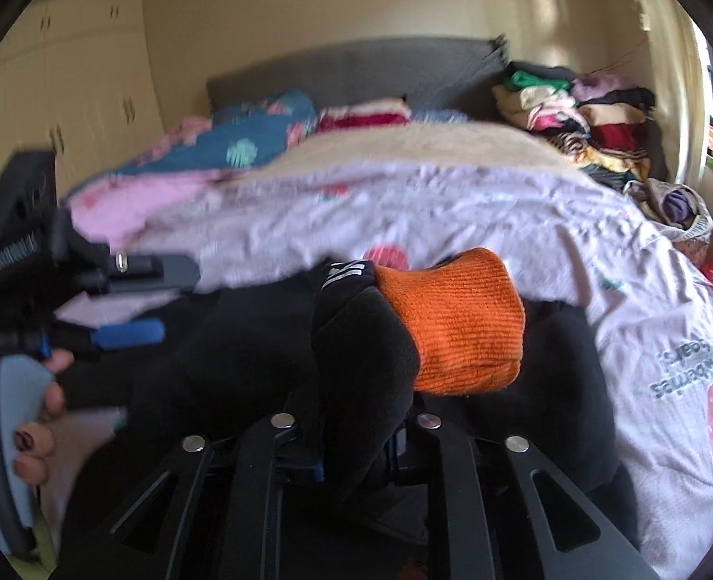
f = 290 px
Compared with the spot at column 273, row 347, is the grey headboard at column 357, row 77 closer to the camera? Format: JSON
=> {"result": false}
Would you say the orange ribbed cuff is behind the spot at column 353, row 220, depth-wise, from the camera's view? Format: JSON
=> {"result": false}
